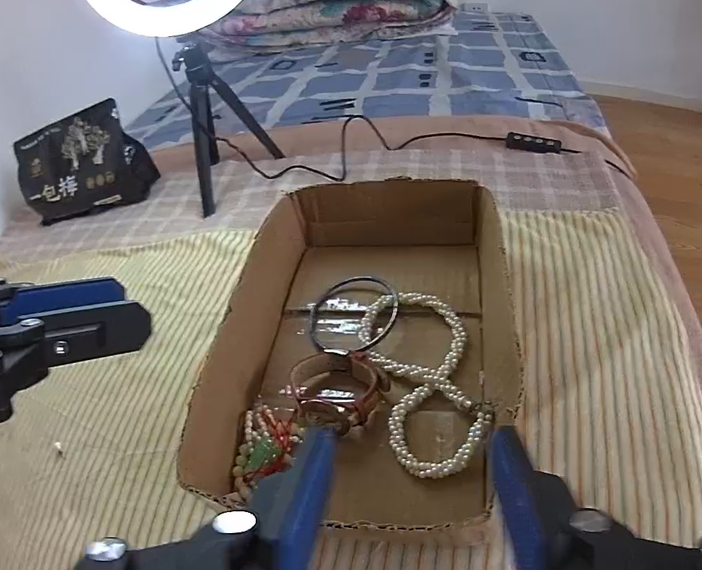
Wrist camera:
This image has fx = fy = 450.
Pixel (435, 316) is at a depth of 12.7 inches.
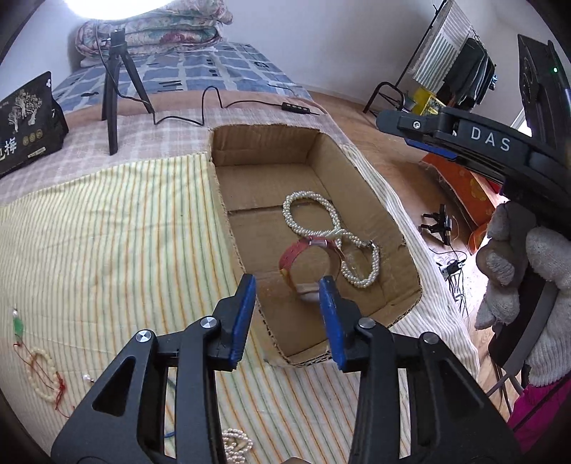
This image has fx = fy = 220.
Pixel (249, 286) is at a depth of 4.2 inches.
